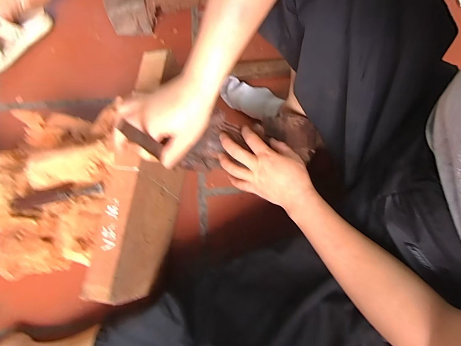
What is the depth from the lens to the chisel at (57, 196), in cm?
45.1
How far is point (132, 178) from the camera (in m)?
0.464
